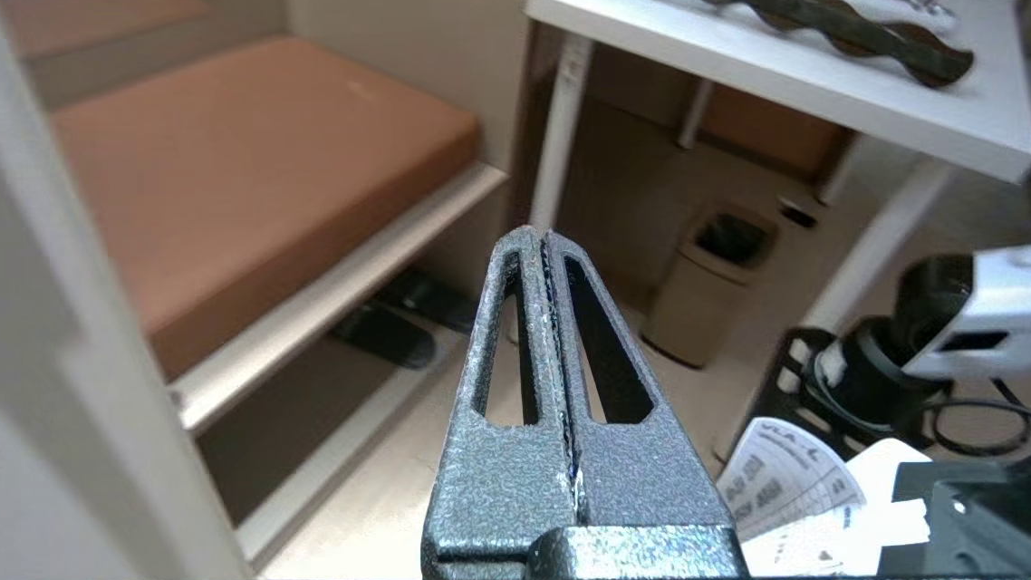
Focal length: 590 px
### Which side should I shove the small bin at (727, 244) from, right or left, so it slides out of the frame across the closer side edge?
left

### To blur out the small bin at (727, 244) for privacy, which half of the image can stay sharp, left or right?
left

